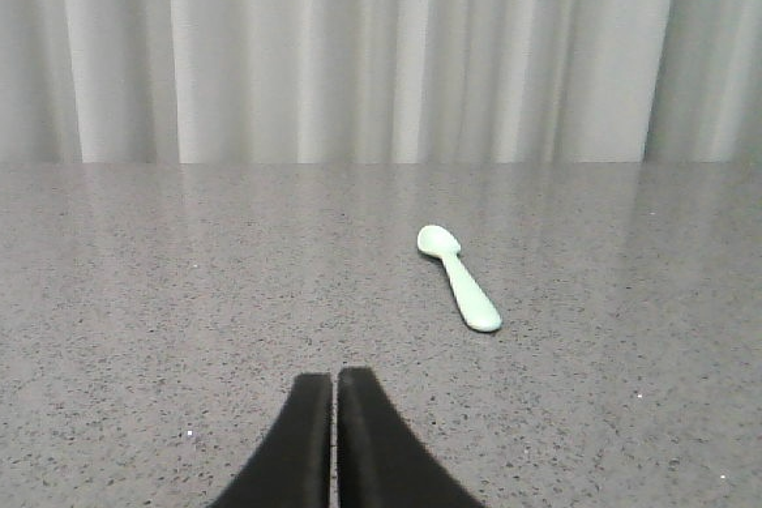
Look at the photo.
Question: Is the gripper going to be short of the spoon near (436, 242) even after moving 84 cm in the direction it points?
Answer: No

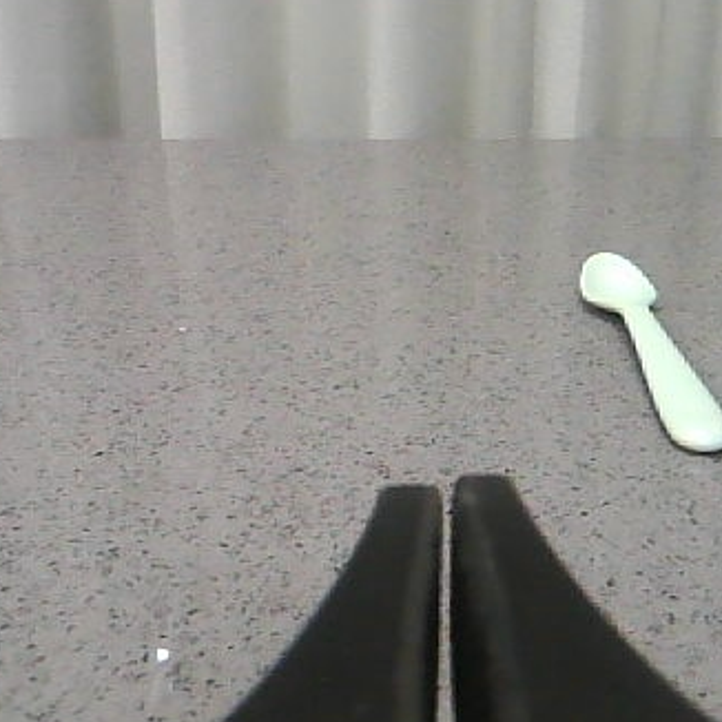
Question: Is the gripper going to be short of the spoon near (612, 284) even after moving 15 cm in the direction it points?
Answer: Yes

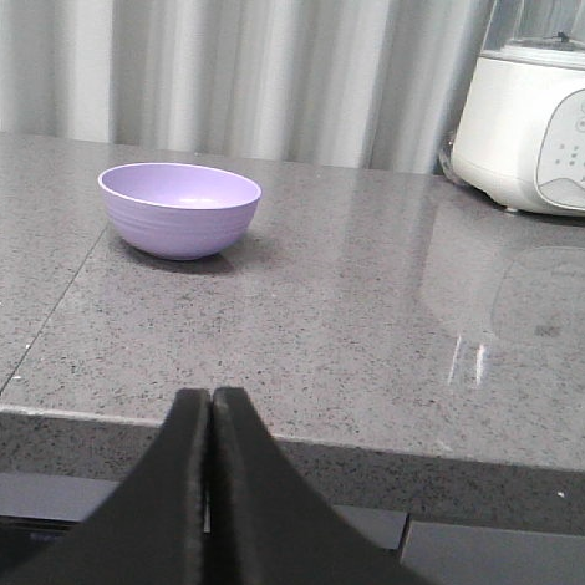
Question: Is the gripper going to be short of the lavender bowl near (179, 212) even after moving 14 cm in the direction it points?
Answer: Yes

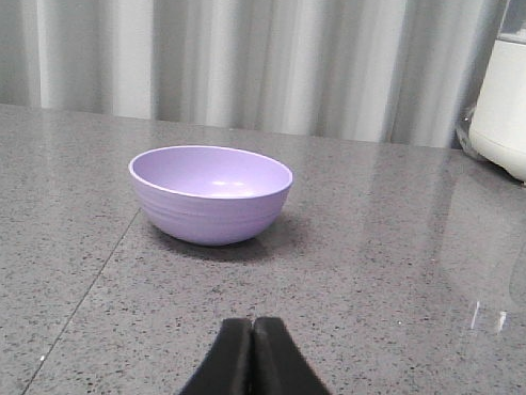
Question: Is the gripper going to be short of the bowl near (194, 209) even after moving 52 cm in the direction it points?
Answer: No

